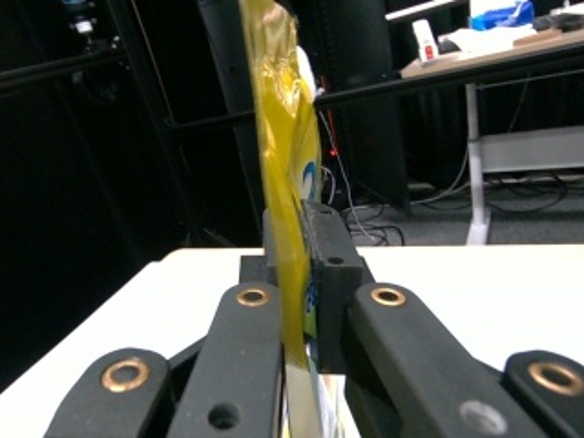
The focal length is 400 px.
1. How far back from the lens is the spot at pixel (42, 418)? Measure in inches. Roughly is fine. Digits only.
15
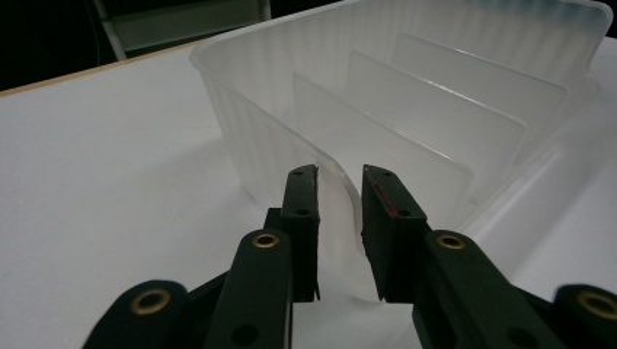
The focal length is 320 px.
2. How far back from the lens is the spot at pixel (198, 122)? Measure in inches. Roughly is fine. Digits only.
11
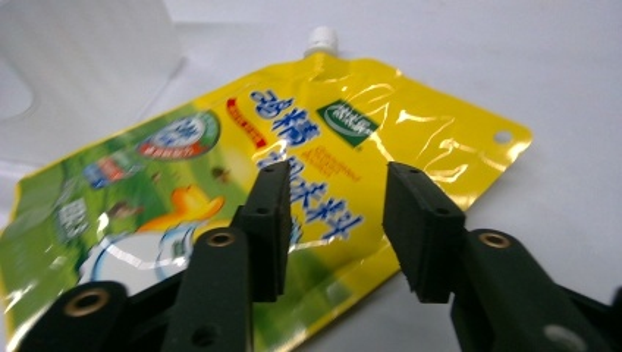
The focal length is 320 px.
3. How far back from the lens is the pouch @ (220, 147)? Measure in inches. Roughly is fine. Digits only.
6
